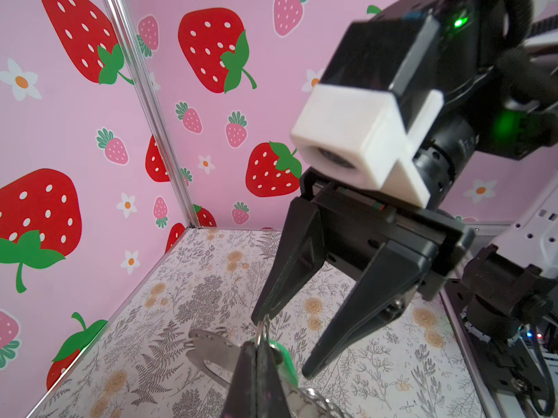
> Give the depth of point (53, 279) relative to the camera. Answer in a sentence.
Seen from the camera, point (53, 279) lies at a depth of 43.4 centimeters.
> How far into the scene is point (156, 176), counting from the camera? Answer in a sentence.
In camera coordinates, point (156, 176) has a depth of 71.6 centimeters.
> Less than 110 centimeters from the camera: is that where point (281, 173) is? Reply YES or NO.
YES
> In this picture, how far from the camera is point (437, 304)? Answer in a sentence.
Point (437, 304) sits 48.2 centimeters from the camera.
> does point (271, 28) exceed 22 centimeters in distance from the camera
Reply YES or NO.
YES
